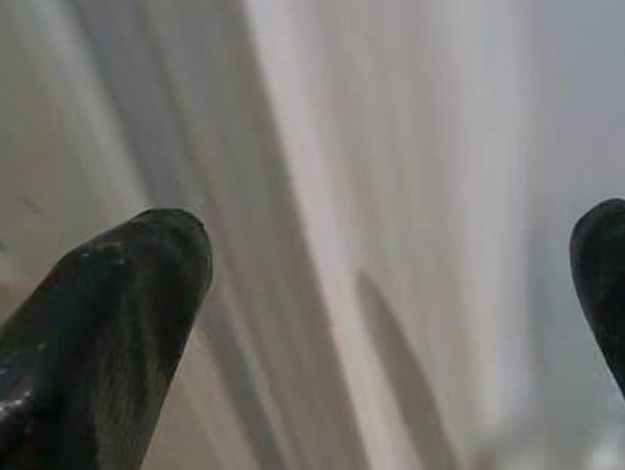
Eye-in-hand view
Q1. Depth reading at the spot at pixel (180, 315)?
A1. 0.091 m.

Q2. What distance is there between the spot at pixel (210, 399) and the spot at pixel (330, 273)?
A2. 0.109 m.

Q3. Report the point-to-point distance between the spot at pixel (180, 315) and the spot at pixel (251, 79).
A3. 0.088 m.

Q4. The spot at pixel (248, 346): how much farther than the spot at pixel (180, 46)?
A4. 0.076 m.

